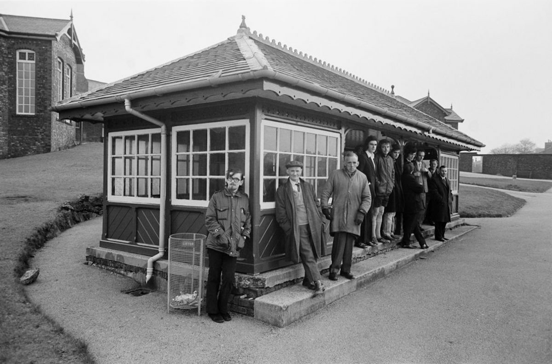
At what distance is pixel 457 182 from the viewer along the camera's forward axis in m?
13.4

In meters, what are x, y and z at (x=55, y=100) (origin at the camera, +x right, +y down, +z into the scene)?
(-11.81, -4.39, 20.97)

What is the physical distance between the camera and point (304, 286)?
5.48m

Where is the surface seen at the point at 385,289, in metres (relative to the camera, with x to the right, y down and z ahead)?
(1.72, 1.69, 6.12)

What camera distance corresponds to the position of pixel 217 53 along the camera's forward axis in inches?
261

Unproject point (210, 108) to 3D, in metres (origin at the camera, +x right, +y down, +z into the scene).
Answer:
(-0.98, -1.10, 5.86)

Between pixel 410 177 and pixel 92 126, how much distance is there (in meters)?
24.2

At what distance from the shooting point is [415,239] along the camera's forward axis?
941 cm

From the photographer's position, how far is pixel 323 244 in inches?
232

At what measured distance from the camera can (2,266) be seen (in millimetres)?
6508

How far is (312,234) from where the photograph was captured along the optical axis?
5.49 meters

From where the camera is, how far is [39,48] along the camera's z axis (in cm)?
2017

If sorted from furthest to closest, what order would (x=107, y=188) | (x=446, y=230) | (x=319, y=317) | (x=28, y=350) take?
(x=446, y=230), (x=107, y=188), (x=319, y=317), (x=28, y=350)

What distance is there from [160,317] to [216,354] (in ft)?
4.54

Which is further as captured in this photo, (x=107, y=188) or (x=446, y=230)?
(x=446, y=230)

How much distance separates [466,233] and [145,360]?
33.9 ft

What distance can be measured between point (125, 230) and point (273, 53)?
13.9ft

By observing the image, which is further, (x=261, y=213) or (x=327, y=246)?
(x=327, y=246)

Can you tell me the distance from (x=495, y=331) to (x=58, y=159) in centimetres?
1967

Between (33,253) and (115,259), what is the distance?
232 cm

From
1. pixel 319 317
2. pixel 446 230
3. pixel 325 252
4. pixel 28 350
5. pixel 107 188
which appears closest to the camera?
pixel 28 350

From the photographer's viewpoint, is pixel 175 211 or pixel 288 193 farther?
pixel 175 211

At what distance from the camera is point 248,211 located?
5.16 metres
